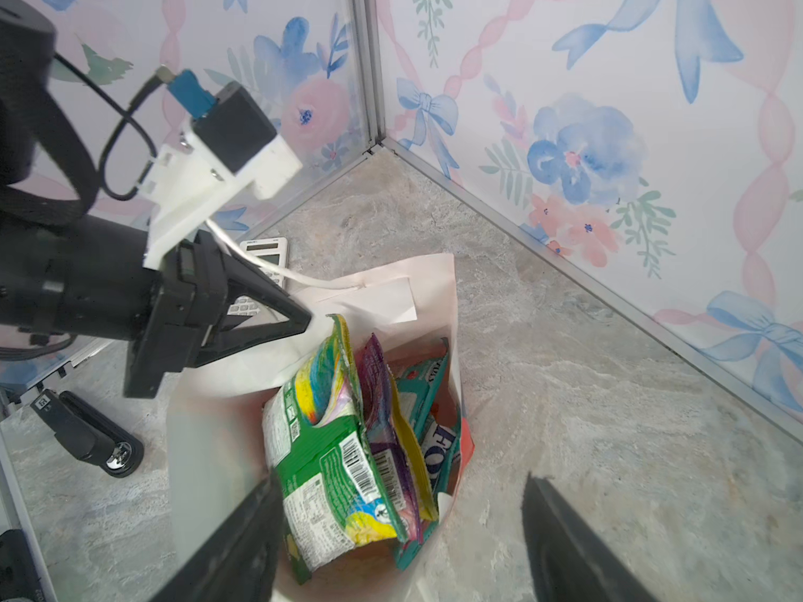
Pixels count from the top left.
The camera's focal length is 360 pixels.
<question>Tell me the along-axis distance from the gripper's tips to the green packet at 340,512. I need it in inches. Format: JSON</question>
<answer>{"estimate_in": 2.9}</answer>
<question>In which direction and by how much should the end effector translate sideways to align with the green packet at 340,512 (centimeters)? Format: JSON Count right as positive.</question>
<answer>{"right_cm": -3.5}</answer>
